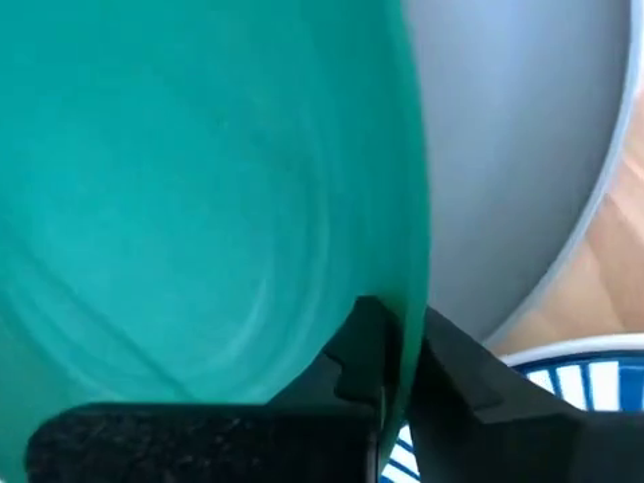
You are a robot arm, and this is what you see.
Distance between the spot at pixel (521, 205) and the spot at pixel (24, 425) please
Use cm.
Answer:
20.6 centimetres
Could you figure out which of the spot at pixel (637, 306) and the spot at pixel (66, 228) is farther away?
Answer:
the spot at pixel (66, 228)
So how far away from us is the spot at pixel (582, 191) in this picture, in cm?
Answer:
13.7 centimetres
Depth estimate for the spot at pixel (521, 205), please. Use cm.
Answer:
14.4 centimetres
